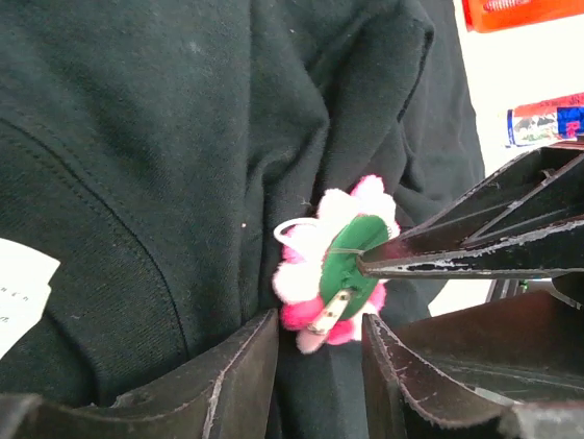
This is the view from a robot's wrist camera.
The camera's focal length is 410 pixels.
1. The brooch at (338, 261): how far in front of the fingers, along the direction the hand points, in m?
0.016
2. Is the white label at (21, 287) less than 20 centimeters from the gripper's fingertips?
yes
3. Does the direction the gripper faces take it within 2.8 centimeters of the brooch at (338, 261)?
yes
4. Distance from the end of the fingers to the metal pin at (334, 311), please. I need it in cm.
0.7
